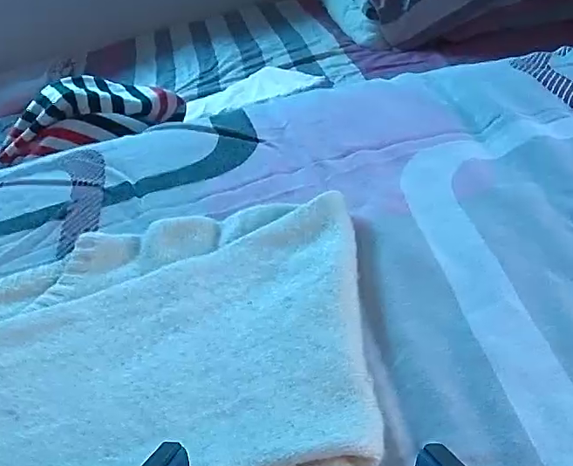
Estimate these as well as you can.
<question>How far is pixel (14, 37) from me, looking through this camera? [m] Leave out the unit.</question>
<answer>1.796</answer>
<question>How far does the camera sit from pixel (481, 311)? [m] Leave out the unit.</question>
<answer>0.251</answer>
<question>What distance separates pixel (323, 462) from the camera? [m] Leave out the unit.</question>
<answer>0.201</answer>
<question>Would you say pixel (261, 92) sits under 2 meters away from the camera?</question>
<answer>Yes.</answer>
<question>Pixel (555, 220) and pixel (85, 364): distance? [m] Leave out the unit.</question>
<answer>0.227</answer>
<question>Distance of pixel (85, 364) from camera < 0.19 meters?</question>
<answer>No.</answer>
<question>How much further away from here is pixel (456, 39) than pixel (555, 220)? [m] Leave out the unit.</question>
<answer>0.996</answer>
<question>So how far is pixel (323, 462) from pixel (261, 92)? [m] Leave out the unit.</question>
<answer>0.995</answer>
